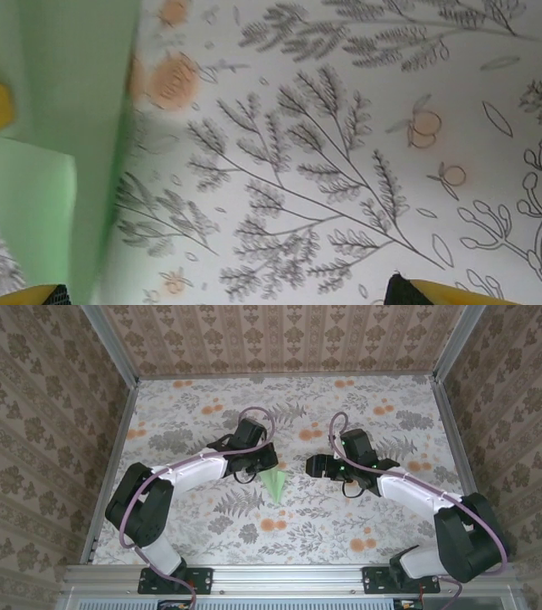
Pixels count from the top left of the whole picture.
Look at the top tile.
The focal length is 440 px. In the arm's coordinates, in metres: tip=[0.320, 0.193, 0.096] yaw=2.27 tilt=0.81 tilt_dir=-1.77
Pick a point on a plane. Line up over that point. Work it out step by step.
Plane: pixel (49, 92)
Going straight down, the gripper lands at: (352, 259)
Offset right in the picture ≈ -0.106 m
Offset up in the picture ≈ 0.070 m
Picture right, in the arm's axes = (cos(yaw), sin(yaw)) = (cos(2.27), sin(2.27)) = (-0.644, 0.765)
Picture up, in the arm's axes = (-sin(yaw), cos(yaw)) = (-0.765, -0.644)
Move = offset right * picture right + offset up * picture up = -0.106 * (-0.644, 0.765) + 0.070 * (-0.765, -0.644) = (0.015, -0.126) m
Goal = tip + move = (0.320, 0.193) + (0.015, -0.126) = (0.335, 0.067) m
Length of the move = sqrt(0.015^2 + (-0.126)^2) = 0.127 m
Already lined up (within 0.02 m)? 0.127 >= 0.02, so no
